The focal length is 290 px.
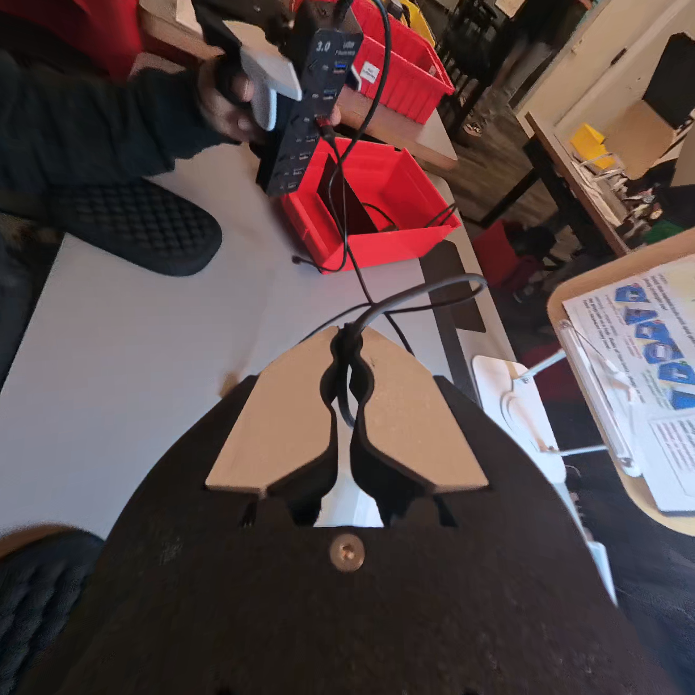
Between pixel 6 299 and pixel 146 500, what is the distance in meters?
0.38

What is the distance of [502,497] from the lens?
2.41 inches

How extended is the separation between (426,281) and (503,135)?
15.634ft

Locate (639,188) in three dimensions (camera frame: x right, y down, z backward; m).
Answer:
(1.766, -0.964, -1.764)

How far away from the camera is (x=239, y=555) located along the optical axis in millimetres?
49

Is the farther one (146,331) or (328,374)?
(146,331)

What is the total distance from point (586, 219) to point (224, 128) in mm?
1909

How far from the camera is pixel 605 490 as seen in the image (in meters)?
1.57

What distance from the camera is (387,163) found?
0.61 m

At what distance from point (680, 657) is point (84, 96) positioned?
8.795 feet

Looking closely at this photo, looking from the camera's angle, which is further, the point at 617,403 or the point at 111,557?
the point at 617,403

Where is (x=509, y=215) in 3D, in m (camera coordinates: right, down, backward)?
(1.586, -1.289, -2.848)

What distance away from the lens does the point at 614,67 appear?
3.49 metres

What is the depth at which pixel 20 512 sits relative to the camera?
23.8 cm

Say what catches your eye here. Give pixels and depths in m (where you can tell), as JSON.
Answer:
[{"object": "red bin", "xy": [376, 240], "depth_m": 0.458}, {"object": "white stand", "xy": [519, 413], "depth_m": 0.534}, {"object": "reddish plug", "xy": [324, 124], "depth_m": 0.262}, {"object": "black cable", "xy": [434, 284]}]

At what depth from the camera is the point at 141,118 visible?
1.045ft

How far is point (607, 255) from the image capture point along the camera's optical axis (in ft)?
4.83

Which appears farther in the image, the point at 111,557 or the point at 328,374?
the point at 328,374
